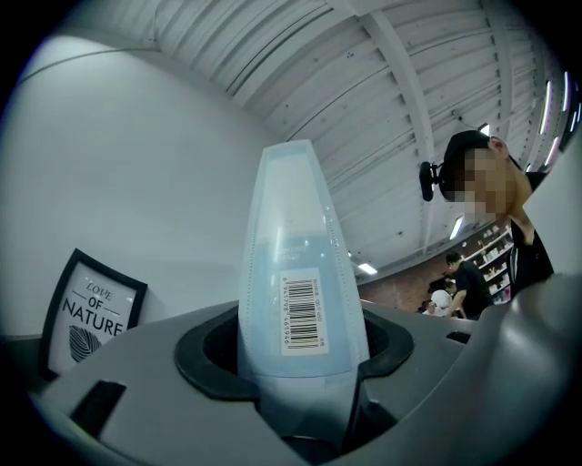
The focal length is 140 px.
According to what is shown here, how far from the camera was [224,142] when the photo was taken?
494 mm

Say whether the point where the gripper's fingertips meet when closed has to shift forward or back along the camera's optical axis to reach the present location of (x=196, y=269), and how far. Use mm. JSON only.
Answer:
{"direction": "forward", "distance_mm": 133}

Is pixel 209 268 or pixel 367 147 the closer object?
pixel 209 268

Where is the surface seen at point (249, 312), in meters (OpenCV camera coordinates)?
(-0.030, 0.054, 0.083)

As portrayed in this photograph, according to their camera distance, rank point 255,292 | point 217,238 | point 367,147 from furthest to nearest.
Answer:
point 367,147 > point 217,238 > point 255,292

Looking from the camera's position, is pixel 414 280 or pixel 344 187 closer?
pixel 344 187

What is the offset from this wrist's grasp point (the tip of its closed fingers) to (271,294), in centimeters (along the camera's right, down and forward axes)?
(-2.3, -1.2, -2.3)

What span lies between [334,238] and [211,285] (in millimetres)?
275

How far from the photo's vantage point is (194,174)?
328 millimetres

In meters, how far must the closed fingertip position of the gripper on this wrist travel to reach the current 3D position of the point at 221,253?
0.264

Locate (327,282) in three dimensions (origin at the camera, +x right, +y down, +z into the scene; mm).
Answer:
(22, 33, 85)

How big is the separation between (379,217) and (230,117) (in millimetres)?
2534

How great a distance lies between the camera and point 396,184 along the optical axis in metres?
1.662

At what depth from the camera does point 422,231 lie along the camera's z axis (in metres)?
2.753

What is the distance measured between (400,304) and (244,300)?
5782 mm

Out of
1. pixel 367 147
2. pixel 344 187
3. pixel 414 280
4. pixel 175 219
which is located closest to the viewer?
pixel 175 219

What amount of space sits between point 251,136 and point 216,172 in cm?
48.4

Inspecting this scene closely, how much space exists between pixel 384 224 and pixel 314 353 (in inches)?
116.38

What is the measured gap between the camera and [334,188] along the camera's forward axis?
1.742m

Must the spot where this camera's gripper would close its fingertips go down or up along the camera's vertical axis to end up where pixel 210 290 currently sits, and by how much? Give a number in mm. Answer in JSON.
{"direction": "down", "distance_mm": 66}

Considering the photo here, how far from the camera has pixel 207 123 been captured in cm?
45.5

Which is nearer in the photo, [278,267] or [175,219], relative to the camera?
[278,267]

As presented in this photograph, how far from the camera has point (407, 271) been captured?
4.066 m

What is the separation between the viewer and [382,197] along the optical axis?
1863mm

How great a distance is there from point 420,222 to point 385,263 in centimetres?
217.3

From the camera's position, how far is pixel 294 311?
0.257 ft

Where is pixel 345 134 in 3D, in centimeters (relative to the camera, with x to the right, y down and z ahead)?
(52.1, -100.3, 118.0)
